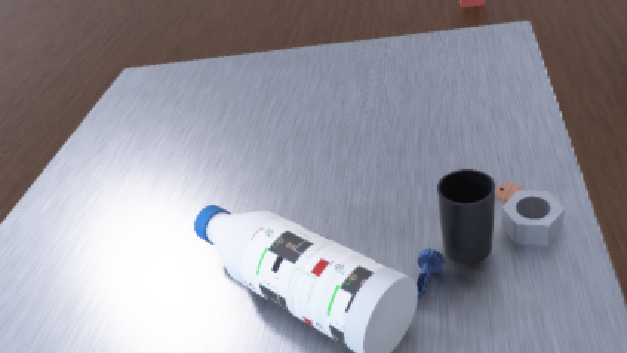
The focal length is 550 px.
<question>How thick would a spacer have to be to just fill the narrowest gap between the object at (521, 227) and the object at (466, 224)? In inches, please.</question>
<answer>0.5</answer>
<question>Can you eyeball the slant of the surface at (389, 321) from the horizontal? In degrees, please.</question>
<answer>90</answer>
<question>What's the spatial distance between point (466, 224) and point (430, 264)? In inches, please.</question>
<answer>1.6</answer>
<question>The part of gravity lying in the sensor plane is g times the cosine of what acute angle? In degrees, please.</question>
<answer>36</answer>
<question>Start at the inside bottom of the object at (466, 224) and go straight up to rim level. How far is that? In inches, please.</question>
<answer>2.1</answer>
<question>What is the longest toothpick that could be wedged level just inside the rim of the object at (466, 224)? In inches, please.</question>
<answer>1.4</answer>
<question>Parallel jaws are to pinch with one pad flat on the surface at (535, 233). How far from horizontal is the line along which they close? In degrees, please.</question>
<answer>1</answer>
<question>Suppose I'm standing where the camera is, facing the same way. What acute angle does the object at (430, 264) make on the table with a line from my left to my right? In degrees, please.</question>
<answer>65</answer>
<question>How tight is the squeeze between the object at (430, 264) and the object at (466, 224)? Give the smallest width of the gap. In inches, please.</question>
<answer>0.4</answer>
